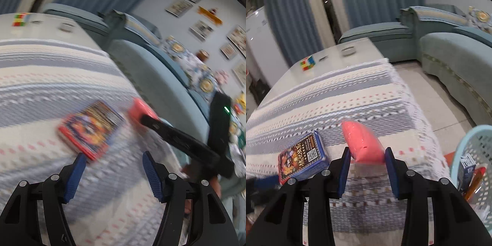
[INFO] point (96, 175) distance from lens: 12.7 centimeters
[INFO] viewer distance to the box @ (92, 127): 14.1 centimeters
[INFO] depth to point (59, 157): 11.1 centimeters
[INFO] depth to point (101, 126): 15.1 centimeters
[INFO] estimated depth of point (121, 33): 87.2 centimeters
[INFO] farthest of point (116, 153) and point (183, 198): point (116, 153)
